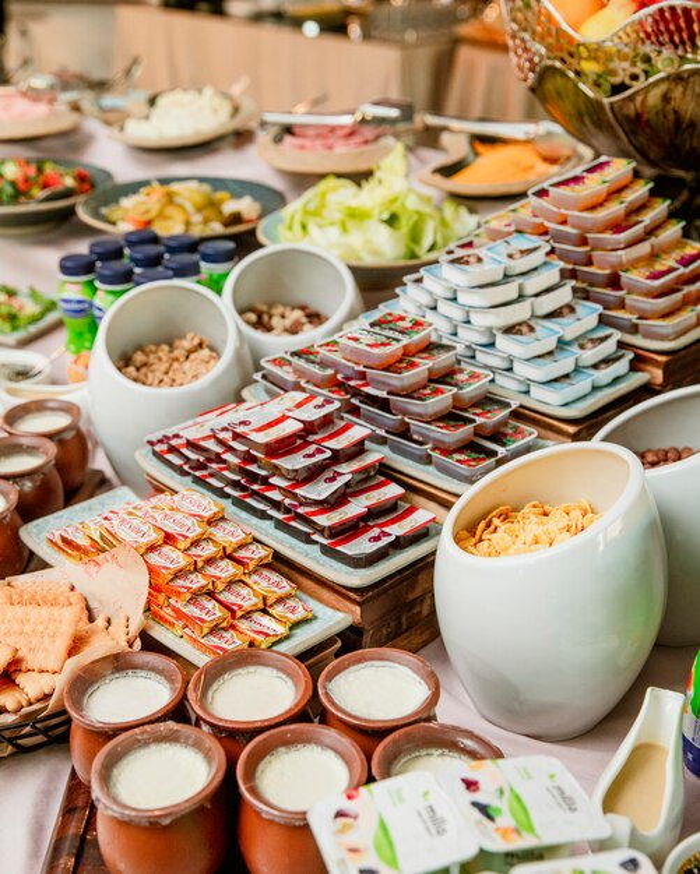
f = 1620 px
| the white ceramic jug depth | 4 ft. |
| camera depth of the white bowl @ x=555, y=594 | 4 ft. |
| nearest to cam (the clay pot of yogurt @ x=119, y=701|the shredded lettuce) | The clay pot of yogurt. |
